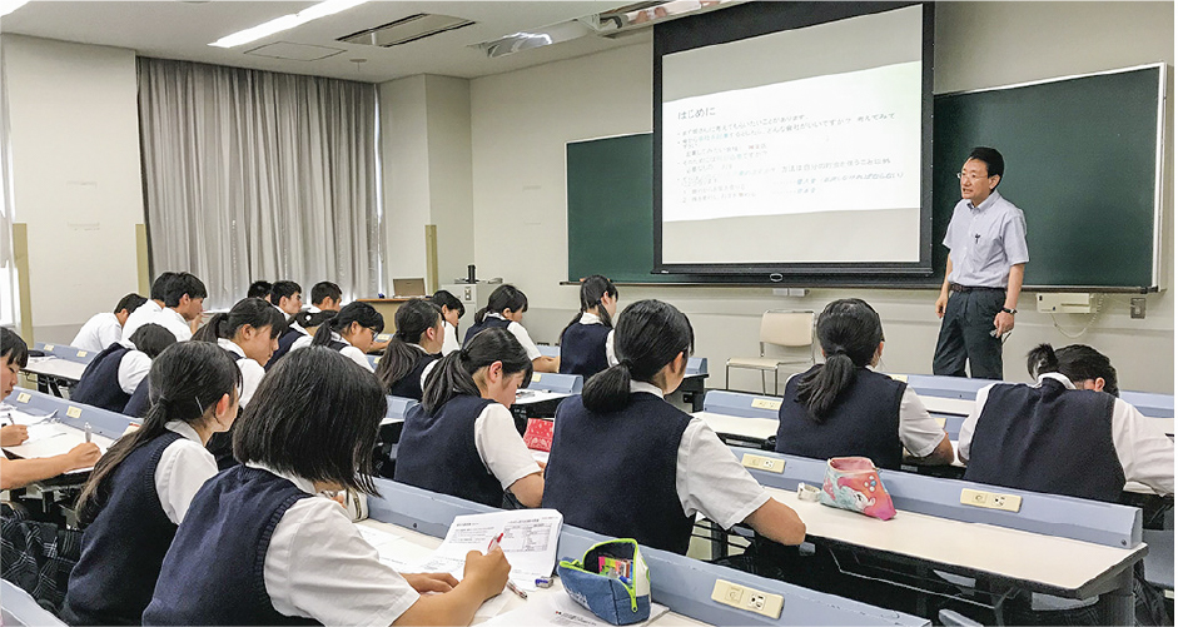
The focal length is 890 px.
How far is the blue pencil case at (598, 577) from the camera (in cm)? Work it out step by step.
Edge pixels: (557, 574), (649, 574)
Real span ≈ 16.0 cm
Span in the image = 649 − 557 = 92 px
Depth = focal length × real span / span in the image = 890 × 16.0 / 92 = 154.8 cm
